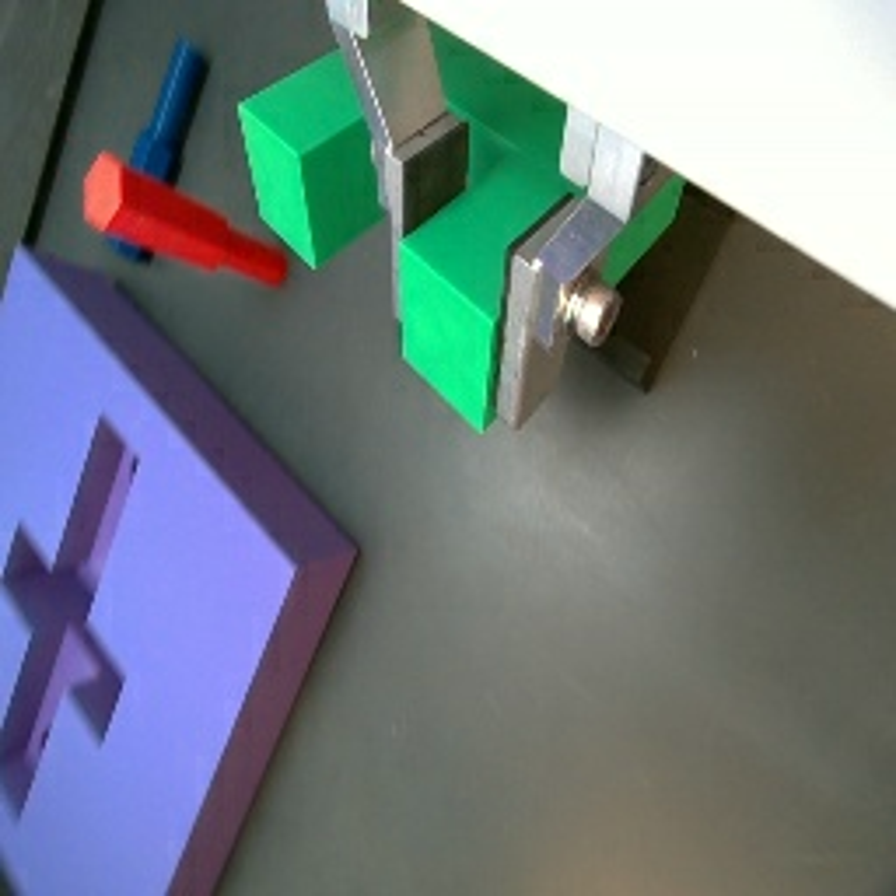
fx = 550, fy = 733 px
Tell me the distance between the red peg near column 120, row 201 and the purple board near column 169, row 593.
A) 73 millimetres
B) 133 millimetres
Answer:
B)
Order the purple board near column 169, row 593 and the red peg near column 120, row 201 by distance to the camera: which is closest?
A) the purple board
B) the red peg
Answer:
B)
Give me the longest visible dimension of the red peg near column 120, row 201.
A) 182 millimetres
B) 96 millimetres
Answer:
B)
